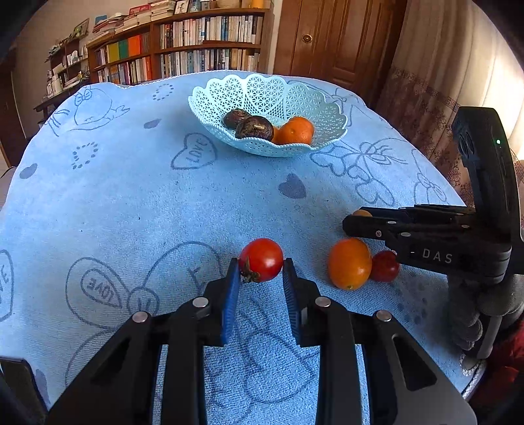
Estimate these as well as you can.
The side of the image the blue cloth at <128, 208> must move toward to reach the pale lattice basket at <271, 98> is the right.
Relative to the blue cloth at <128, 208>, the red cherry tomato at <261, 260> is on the right in the image.
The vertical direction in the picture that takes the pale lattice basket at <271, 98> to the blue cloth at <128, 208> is down.
